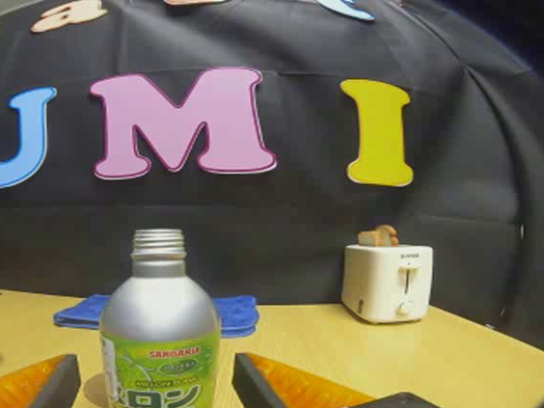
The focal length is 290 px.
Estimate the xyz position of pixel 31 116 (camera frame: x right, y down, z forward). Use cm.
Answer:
(-49.2, -26.8, 46.1)

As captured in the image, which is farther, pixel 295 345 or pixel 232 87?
pixel 232 87

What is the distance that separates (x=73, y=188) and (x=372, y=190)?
25.73 inches

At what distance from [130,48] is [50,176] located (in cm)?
39.4

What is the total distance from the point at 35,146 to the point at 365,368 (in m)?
0.75

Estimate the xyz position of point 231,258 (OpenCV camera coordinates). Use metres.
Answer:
(-0.079, 0.122, 0.563)

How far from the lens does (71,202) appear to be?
491 millimetres

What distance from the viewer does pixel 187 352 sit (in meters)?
0.13

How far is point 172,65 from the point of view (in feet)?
1.77

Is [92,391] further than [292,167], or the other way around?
[292,167]

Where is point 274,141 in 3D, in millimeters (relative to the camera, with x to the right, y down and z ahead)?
(15, -144, 584)

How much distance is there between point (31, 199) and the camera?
46.8 centimetres

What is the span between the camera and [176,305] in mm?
135

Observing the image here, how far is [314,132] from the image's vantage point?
61.2 centimetres

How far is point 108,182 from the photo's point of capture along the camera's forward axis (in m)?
0.51

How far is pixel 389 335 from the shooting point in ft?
1.35

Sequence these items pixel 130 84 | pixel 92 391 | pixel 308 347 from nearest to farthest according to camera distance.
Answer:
1. pixel 92 391
2. pixel 308 347
3. pixel 130 84

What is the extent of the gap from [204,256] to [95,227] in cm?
23.2

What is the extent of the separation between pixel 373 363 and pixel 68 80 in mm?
819

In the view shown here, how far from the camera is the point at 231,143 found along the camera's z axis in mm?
560

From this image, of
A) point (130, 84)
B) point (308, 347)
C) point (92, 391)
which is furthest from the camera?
point (130, 84)

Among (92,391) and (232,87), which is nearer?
(92,391)

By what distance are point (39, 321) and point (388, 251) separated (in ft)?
2.07
